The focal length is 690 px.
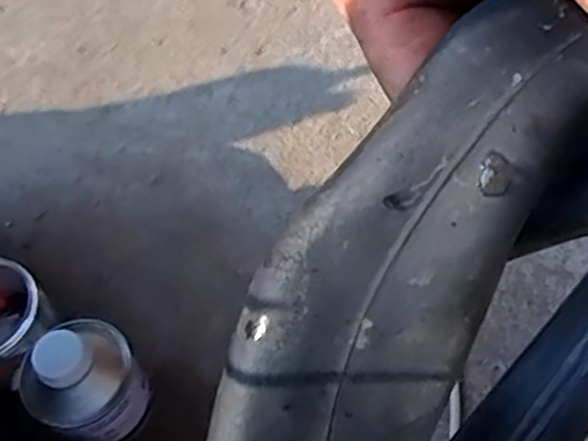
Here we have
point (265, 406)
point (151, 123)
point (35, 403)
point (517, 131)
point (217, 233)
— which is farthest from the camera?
point (151, 123)

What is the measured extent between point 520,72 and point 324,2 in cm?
58.0

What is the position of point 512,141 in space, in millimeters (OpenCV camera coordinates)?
(41, -15, 127)

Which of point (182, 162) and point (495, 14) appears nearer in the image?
point (495, 14)

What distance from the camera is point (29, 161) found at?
590 mm

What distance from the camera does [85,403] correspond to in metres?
0.426

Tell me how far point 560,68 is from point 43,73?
592 millimetres

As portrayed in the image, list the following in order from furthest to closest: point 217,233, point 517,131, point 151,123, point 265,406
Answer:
point 151,123
point 217,233
point 265,406
point 517,131

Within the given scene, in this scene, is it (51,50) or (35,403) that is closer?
(35,403)

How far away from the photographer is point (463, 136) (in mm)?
129

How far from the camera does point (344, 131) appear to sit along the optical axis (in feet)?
1.971

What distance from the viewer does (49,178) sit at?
0.582 metres

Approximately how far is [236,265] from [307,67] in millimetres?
210

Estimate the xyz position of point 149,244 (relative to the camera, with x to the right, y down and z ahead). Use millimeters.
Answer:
(-114, 19, 553)

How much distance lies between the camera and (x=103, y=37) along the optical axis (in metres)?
0.655

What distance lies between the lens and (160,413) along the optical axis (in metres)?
0.489

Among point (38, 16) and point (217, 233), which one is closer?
point (217, 233)

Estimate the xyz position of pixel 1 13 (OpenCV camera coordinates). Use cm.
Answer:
(-28.3, -20.1, 67.4)

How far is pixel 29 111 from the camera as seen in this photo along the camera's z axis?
2.017ft

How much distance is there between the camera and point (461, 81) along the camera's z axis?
130mm

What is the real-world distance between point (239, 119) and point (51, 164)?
0.162 m

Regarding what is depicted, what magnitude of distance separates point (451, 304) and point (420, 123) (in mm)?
38

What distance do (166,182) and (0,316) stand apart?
0.161m
